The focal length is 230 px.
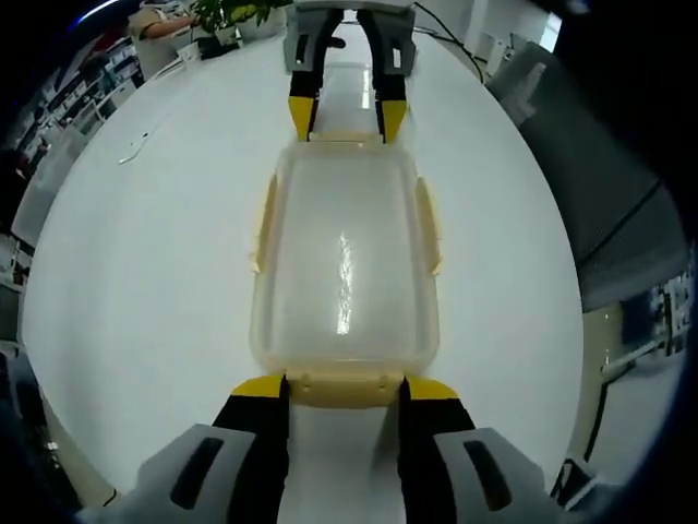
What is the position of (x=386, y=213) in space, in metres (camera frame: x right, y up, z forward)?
(0.028, 0.039, 0.153)

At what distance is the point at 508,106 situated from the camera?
265 millimetres

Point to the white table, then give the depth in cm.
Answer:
[153,250], 15.0 cm

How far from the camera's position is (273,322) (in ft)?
0.429

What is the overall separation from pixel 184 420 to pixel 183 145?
0.282m

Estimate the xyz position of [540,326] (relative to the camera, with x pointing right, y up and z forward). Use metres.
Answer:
(0.155, -0.045, 0.130)

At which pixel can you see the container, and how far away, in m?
(344, 268), 0.140 m

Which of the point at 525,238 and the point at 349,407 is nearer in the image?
the point at 349,407

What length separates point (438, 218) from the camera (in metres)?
0.158

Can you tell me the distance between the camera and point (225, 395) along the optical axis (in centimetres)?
11.6

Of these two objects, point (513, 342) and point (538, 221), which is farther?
point (538, 221)

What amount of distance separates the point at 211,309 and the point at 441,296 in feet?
0.498

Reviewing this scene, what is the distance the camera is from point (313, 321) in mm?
130

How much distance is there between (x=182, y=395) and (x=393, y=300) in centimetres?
15.9

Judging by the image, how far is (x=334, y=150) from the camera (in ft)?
0.553

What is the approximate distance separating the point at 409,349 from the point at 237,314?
0.355 feet

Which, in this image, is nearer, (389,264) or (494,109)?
(389,264)

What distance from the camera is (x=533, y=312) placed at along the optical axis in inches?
5.29

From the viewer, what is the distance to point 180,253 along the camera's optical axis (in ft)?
0.487
